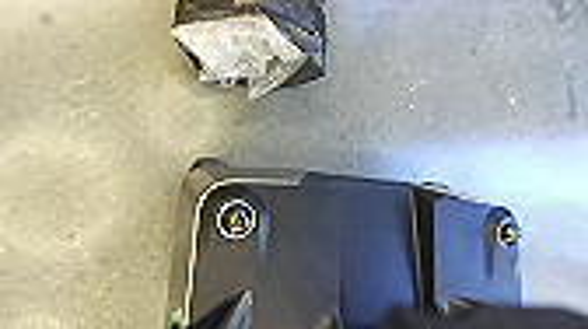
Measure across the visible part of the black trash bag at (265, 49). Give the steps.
True span ≈ 24.4 cm
Opposite edges: (187, 49), (323, 49)
Span in pixels = 323 - 187 = 136 px
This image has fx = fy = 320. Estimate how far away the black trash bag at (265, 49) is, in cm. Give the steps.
Distance from the camera = focal length * true span / span in pixels = 320 * 24.4 / 136 = 57.4 cm
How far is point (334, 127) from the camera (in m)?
0.837
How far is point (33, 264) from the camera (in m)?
0.638
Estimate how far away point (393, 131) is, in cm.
91.4
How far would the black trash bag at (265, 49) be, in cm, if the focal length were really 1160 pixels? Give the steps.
Distance from the camera = focal length * true span / span in pixels = 1160 * 24.4 / 136 = 208.1 cm
